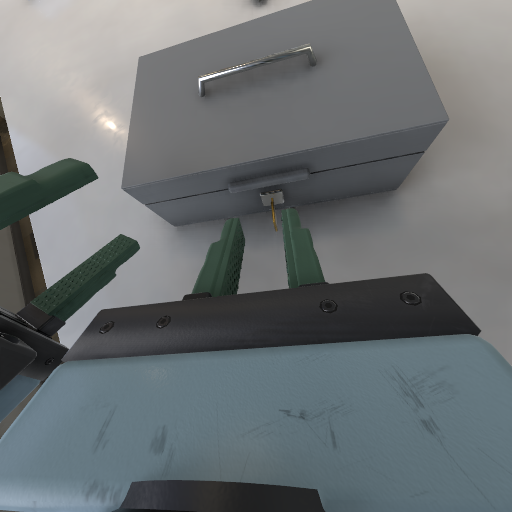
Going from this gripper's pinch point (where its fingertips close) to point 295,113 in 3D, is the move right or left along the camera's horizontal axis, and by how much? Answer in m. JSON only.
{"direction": "right", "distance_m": 0.026}

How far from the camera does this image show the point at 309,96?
0.548 ft

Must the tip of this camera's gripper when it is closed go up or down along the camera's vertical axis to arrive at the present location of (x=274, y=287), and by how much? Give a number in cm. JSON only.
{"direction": "down", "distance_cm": 5.4}

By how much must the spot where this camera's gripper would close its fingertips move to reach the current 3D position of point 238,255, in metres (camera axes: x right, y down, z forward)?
(-0.015, 0.021, -0.022)

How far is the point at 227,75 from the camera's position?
17.7 cm

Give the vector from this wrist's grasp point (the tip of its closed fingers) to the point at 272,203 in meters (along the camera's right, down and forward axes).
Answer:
(0.011, -0.027, 0.043)

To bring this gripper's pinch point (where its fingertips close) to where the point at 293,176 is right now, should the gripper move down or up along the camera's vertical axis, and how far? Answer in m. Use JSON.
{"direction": "up", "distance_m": 0.043}

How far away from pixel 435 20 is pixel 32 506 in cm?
49.0

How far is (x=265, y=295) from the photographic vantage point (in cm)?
6.6

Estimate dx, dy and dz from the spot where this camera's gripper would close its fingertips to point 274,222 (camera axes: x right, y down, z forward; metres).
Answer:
(0.012, -0.008, 0.038)

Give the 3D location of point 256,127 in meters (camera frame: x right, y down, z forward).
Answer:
(0.000, -0.103, 0.169)

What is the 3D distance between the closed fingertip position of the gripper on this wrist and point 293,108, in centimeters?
10.0

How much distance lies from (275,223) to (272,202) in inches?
0.80

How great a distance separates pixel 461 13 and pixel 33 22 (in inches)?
34.03

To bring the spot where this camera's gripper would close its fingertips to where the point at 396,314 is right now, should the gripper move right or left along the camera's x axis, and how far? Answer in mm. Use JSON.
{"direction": "right", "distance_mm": 30}

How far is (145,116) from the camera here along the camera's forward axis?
20.1 cm

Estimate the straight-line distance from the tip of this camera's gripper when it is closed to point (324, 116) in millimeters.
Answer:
96

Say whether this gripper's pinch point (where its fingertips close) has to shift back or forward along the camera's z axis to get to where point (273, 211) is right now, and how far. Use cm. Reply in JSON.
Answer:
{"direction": "forward", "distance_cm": 4.1}

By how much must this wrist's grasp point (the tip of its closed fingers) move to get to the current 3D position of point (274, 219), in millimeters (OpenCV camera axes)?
(12, -11, 38)

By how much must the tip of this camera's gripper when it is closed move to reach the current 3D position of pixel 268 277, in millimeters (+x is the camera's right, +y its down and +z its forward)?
(8, 44, 67)
